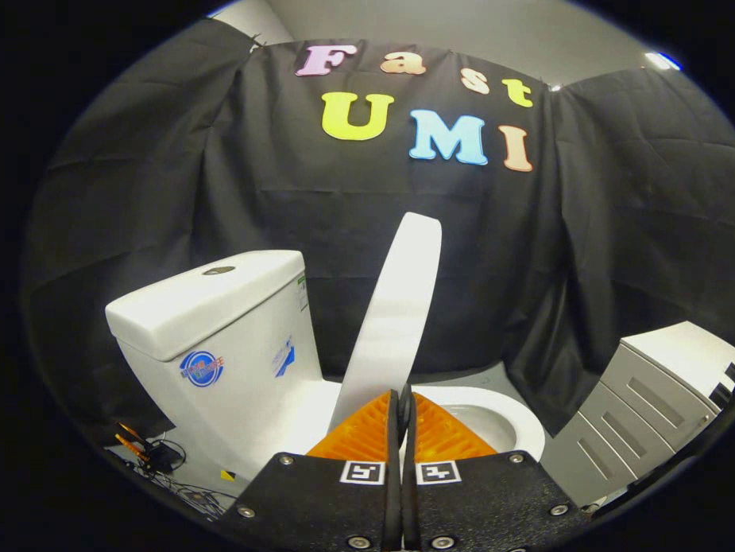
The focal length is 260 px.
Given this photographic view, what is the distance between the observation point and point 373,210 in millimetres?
979

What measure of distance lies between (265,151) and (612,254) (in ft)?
4.916

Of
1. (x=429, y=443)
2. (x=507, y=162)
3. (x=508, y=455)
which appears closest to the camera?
(x=508, y=455)

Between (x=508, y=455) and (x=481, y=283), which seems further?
(x=481, y=283)

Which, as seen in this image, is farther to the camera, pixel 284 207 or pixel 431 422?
pixel 284 207

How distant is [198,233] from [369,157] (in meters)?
0.751

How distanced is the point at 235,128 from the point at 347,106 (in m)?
0.504

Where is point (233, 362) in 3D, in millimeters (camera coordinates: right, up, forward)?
(-144, -100, 233)

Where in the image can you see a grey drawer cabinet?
(646, 400)

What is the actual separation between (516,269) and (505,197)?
1.270ft

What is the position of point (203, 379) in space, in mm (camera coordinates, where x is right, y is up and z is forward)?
(-154, -103, 184)

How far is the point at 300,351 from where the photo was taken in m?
0.418

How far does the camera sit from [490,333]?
1085 millimetres

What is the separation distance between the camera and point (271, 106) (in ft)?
2.851

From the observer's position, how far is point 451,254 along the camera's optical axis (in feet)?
3.336

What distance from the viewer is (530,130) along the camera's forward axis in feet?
3.178

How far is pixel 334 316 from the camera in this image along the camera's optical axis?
102.5 cm

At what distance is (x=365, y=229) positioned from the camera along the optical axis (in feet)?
3.230

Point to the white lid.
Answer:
(399, 306)
